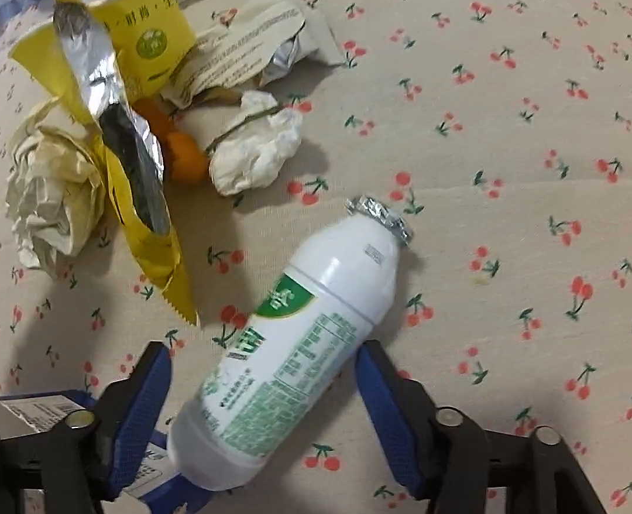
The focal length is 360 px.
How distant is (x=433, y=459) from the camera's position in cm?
6.9

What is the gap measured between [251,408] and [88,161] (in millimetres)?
142

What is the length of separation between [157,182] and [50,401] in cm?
11.4

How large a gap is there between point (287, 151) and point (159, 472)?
13.1cm

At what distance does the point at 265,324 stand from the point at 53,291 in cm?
14.4

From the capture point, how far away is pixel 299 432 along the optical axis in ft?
0.435

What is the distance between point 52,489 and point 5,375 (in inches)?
7.63

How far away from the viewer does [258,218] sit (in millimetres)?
153

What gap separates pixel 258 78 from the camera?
14.9 centimetres

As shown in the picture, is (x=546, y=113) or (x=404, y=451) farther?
(x=546, y=113)

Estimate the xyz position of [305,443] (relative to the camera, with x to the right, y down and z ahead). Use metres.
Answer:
(-0.002, 0.075, 0.131)

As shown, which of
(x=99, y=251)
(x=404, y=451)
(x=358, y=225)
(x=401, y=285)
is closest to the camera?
(x=404, y=451)

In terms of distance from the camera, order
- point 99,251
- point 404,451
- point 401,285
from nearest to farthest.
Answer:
point 404,451 → point 401,285 → point 99,251

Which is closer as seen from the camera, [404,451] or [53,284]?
[404,451]

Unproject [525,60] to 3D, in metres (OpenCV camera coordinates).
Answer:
(0.114, -0.101, 0.146)

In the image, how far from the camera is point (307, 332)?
105mm

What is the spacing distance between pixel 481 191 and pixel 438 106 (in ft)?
0.144

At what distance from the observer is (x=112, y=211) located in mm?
168

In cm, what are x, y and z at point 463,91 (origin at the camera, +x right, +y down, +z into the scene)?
(7.2, -7.7, 14.8)

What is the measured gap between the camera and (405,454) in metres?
0.074

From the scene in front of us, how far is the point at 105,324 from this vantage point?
15.6 centimetres

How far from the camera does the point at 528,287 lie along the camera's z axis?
0.129 m

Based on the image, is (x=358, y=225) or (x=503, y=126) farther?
(x=503, y=126)
